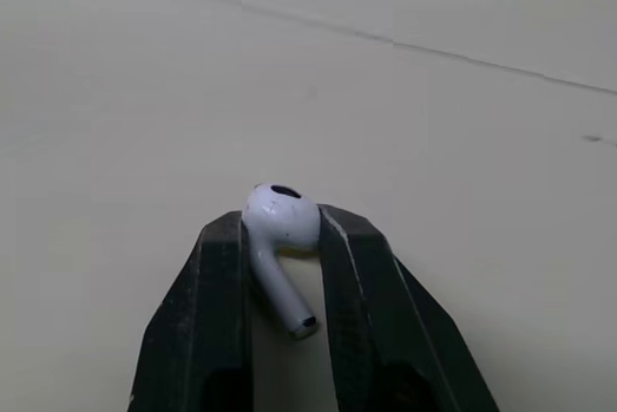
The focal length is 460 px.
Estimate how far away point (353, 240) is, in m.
0.075
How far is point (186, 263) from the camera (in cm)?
7.5
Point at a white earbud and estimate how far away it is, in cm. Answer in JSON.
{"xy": [280, 223], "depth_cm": 9.3}
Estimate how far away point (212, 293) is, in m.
0.068
